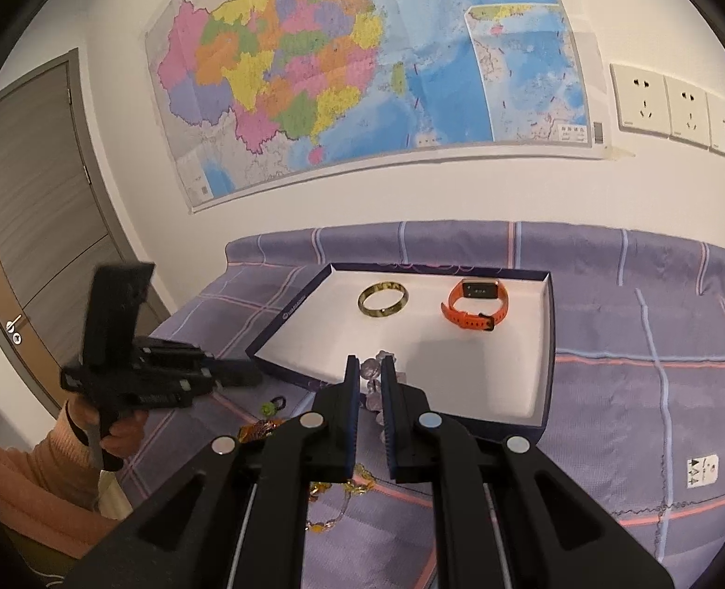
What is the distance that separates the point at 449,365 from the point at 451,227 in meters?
0.22

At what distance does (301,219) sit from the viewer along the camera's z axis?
541 mm

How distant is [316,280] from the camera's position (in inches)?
15.78

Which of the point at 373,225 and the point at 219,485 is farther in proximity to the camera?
the point at 373,225

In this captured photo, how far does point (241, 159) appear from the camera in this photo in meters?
0.51

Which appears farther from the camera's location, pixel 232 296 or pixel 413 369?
pixel 232 296

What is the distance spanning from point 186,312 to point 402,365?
444 millimetres

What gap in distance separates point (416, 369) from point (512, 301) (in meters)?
0.14

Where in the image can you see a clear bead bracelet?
(376, 370)

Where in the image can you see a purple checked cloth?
[645, 388]

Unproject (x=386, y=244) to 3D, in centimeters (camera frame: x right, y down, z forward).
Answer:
(3.9, -8.0, 45.2)

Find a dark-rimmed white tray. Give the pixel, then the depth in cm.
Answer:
[545,346], 22.0 cm

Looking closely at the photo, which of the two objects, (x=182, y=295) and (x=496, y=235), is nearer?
(x=496, y=235)

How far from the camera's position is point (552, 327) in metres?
0.21

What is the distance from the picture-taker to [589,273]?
0.985ft

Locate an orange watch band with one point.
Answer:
(475, 303)

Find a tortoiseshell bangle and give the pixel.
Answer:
(383, 300)

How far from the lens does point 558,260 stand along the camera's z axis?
320mm

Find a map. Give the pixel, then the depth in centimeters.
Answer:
[366, 85], 32.4 centimeters

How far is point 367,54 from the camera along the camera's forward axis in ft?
0.95

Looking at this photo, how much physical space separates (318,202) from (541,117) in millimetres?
392

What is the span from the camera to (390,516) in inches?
6.07

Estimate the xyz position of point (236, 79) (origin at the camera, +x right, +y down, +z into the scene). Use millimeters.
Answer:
(-244, -409, 392)
